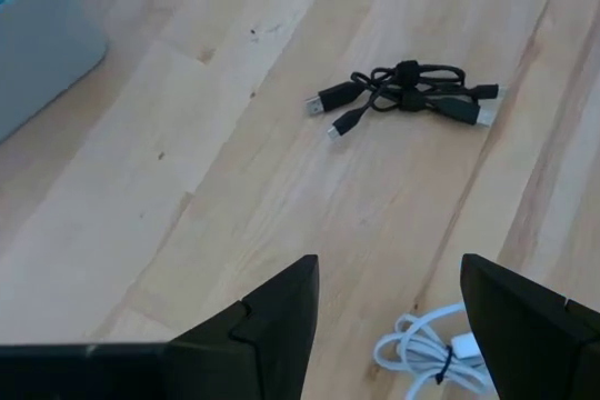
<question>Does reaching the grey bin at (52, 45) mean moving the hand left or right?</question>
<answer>Left!</answer>
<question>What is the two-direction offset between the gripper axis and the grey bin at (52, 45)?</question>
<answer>21.9 centimeters left and 7.4 centimeters up</answer>
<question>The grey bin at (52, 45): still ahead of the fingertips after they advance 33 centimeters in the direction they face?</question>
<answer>No</answer>
